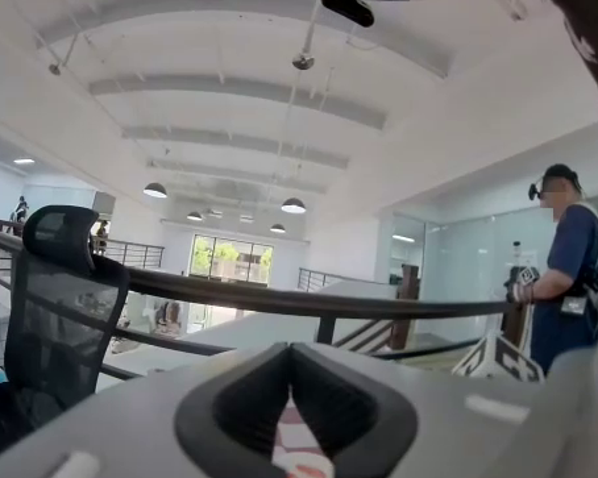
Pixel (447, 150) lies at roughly 2.0 metres from the camera.
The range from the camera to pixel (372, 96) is 2.7 metres.
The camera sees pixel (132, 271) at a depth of 0.5 metres.
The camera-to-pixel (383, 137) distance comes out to 3.4 metres.
